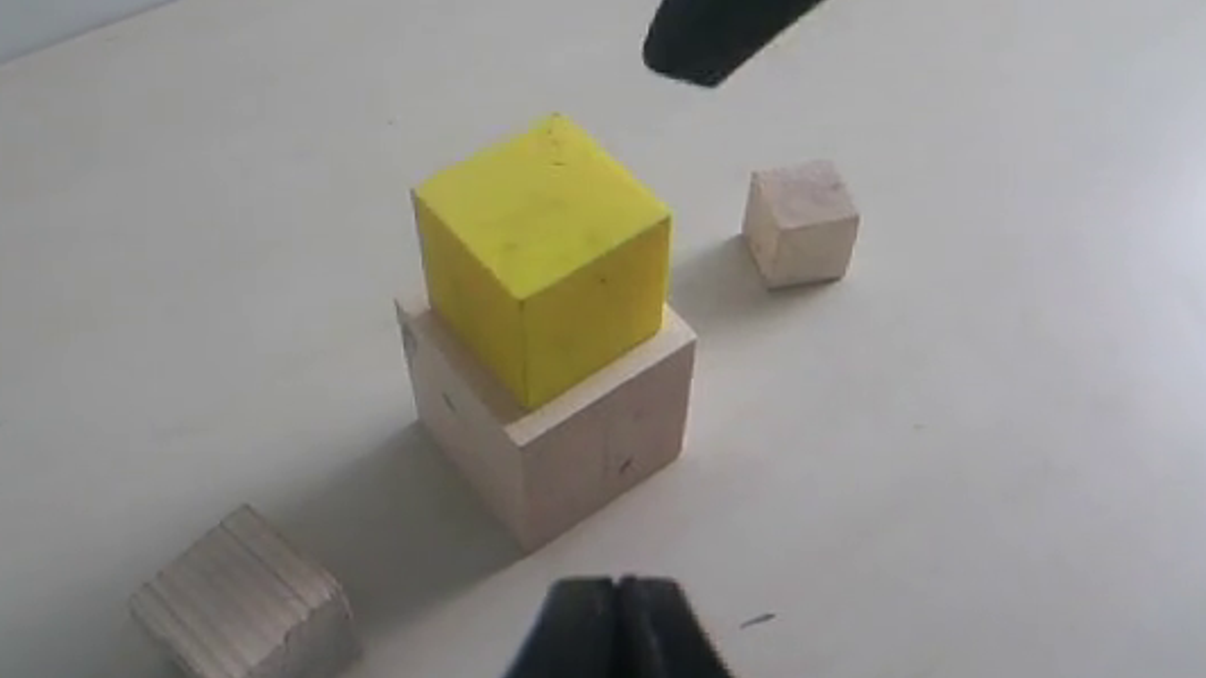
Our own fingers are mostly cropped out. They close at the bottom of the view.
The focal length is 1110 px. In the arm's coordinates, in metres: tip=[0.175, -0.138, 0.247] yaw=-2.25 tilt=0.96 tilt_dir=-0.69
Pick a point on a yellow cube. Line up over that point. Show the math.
Yellow cube: at (545, 243)
Where the gripper would land: below the image
Error right in the image: about -0.020 m
Error up in the image: about 0.181 m
Image right, in the arm's axes = (cos(yaw), sin(yaw)) = (cos(-2.25), sin(-2.25)) = (-0.628, -0.778)
Image up, in the arm's axes = (-sin(yaw), cos(yaw)) = (0.778, -0.628)
Move = error right * image right + error up * image up = -0.020 * (-0.628, -0.778) + 0.181 * (0.778, -0.628) = (0.153, -0.098) m
Goal = tip + move = (0.175, -0.138) + (0.153, -0.098) = (0.328, -0.236) m
Length of the move = sqrt(0.153^2 + (-0.098)^2) = 0.182 m
Already lined up (within 0.02 m)? 0.182 >= 0.02, so no
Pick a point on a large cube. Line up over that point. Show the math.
Large cube: at (545, 465)
Where the gripper would land: below the image
Error right in the image: about -0.020 m
Error up in the image: about 0.148 m
Image right, in the arm's axes = (cos(yaw), sin(yaw)) = (cos(-2.25), sin(-2.25)) = (-0.628, -0.778)
Image up, in the arm's axes = (-sin(yaw), cos(yaw)) = (0.778, -0.628)
Move = error right * image right + error up * image up = -0.020 * (-0.628, -0.778) + 0.148 * (0.778, -0.628) = (0.128, -0.077) m
Goal = tip + move = (0.175, -0.138) + (0.128, -0.077) = (0.303, -0.215) m
Length of the move = sqrt(0.128^2 + (-0.077)^2) = 0.149 m
Already lined up (within 0.02 m)? 0.149 >= 0.02, so no
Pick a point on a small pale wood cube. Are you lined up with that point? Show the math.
Small pale wood cube: at (252, 620)
Where the gripper would land: below the image
Error right in the image: about -0.112 m
Error up in the image: about 0.094 m
Image right, in the arm's axes = (cos(yaw), sin(yaw)) = (cos(-2.25), sin(-2.25)) = (-0.628, -0.778)
Image up, in the arm's axes = (-sin(yaw), cos(yaw)) = (0.778, -0.628)
Move = error right * image right + error up * image up = -0.112 * (-0.628, -0.778) + 0.094 * (0.778, -0.628) = (0.143, 0.028) m
Goal = tip + move = (0.175, -0.138) + (0.143, 0.028) = (0.318, -0.110) m
Length of the move = sqrt(0.143^2 + 0.028^2) = 0.146 m
Lined up (within 0.02 m)? 0.146 >= 0.02, so no
